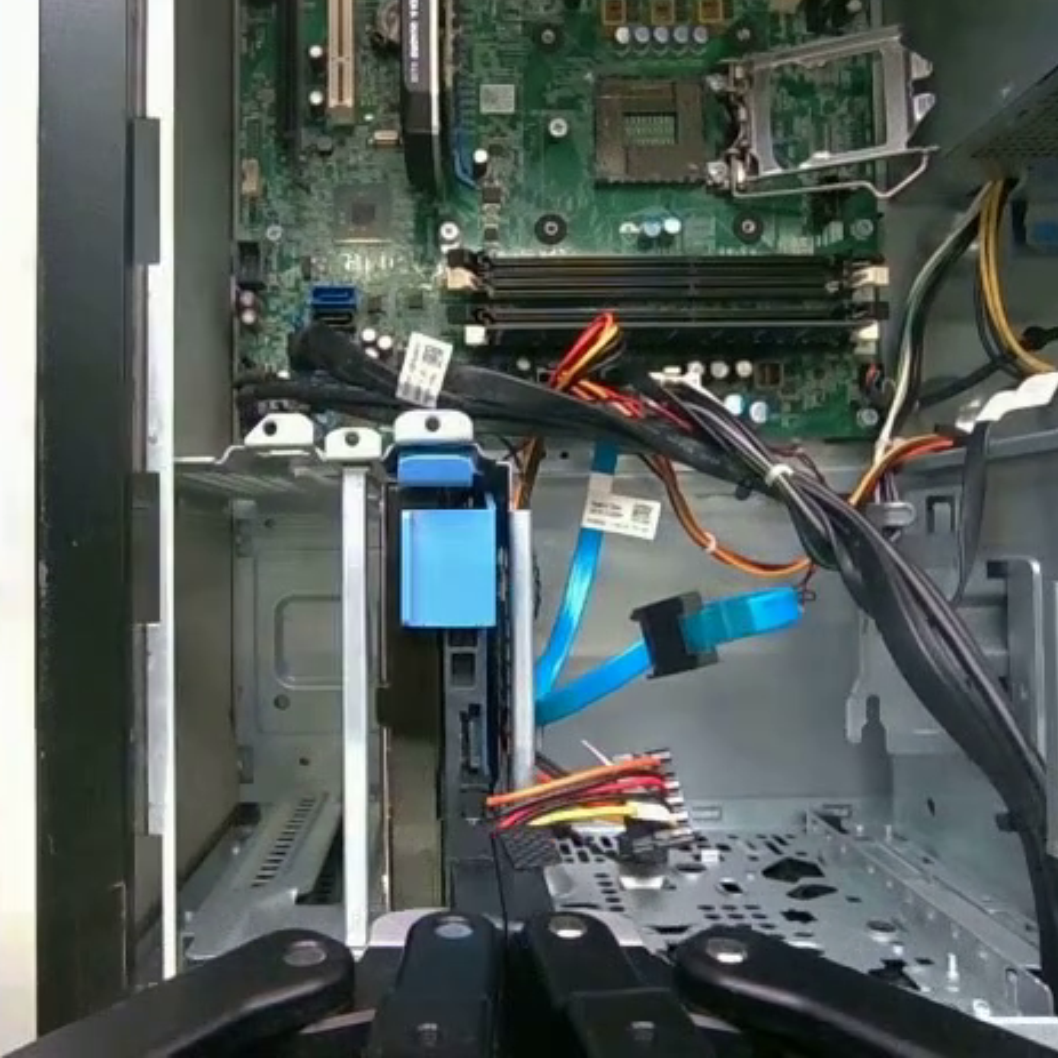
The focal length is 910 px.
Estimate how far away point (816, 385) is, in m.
0.342
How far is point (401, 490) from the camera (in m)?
0.205
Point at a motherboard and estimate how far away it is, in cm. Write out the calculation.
Location: (490, 149)
Endpoints: (236, 199), (878, 199)
Span in pixels = 878 - 236 = 642 px
True span ≈ 24.4 cm
Distance = focal length * true span / span in pixels = 910 * 24.4 / 642 = 34.6 cm
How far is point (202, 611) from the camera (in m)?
0.308
